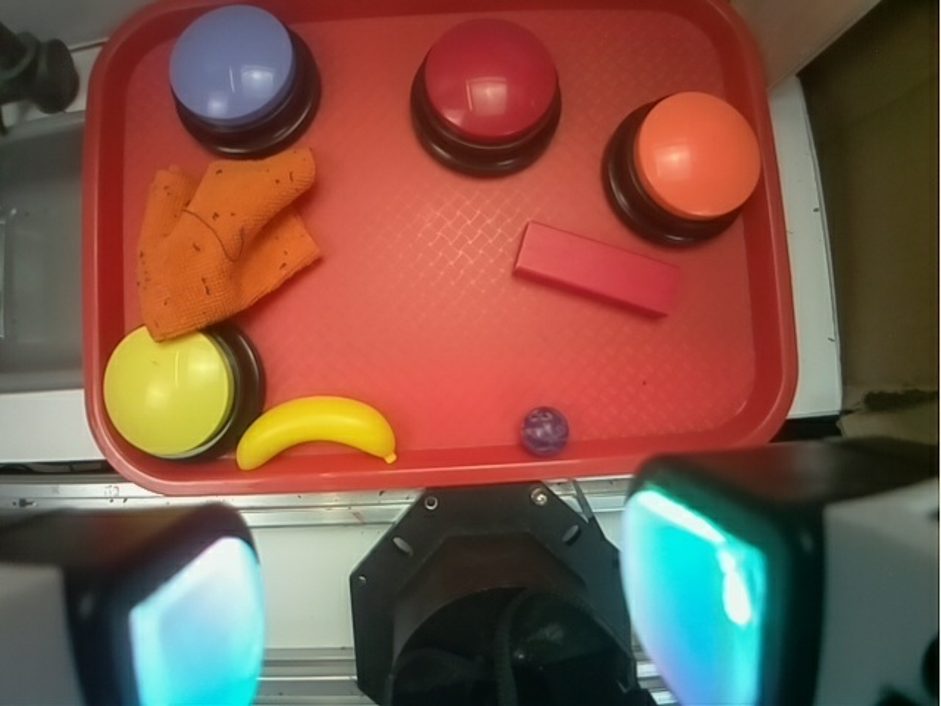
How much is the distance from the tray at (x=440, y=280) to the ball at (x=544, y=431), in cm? I'd say 10.5 centimeters.
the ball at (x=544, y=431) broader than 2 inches no
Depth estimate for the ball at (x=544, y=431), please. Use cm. Roughly 26.1 centimeters from the viewpoint.
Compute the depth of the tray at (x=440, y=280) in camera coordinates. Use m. Looks like 0.286 meters.
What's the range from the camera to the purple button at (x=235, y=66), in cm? About 25.7 centimeters.
